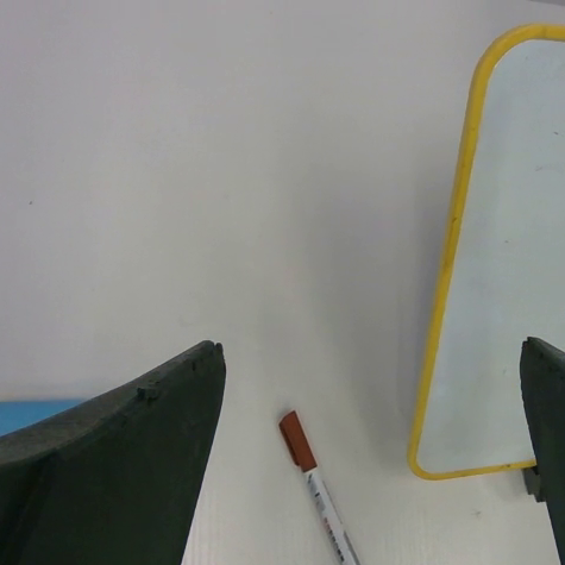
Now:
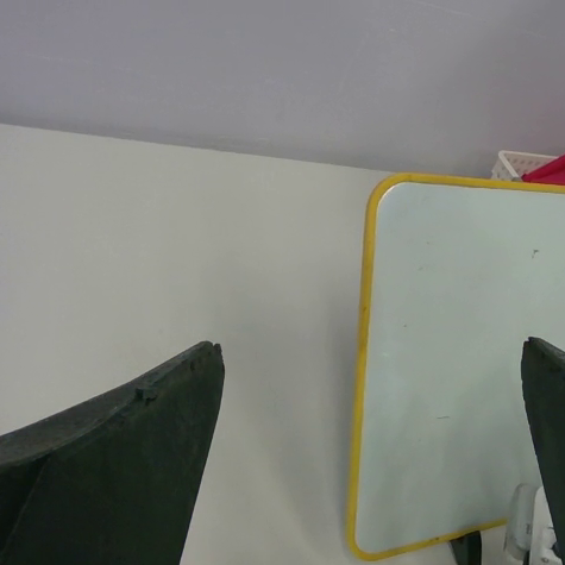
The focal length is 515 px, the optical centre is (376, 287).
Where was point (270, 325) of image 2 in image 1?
[350, 199]
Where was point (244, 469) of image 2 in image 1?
[310, 362]
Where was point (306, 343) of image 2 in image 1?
[389, 223]
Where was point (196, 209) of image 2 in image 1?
[275, 49]
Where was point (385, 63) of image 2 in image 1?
out of view
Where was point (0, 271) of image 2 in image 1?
[63, 120]
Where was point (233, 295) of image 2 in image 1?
[311, 160]
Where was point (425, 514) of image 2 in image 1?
[500, 443]
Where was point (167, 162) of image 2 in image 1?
out of view
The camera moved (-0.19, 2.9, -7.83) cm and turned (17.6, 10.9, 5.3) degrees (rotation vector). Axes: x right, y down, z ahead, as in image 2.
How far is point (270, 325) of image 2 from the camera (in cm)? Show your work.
Same point in image 1: (350, 199)
Lens distortion: small
Without the rotation = (350, 199) rotated by (-17.6, -10.9, -5.3) degrees = (248, 366)
Disparity in y = 366 - 325 = 41 px
Pixels from centre = 366 - 287 = 79 px
Depth = (focal length · move down - pixels from centre · move ahead) / disparity = (515 · 2.9 - 79 · (-7.83)) / 41 = (1493.5 - (-618.57)) / 41 = 2112.07 / 41 = 51.5 cm
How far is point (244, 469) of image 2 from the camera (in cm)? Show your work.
Same point in image 1: (310, 362)
Lens distortion: small
Without the rotation = (310, 362) rotated by (-17.6, -10.9, -5.3) degrees = (210, 557)
Disparity in y = 557 - 469 = 88 px
Pixels from centre = 557 - 287 = 270 px
Depth = (focal length · move down - pixels from centre · move ahead) / disparity = (515 · 2.9 - 270 · (-7.83)) / 88 = (1493.5 - (-2114.1)) / 88 = 3607.6 / 88 = 41.0 cm
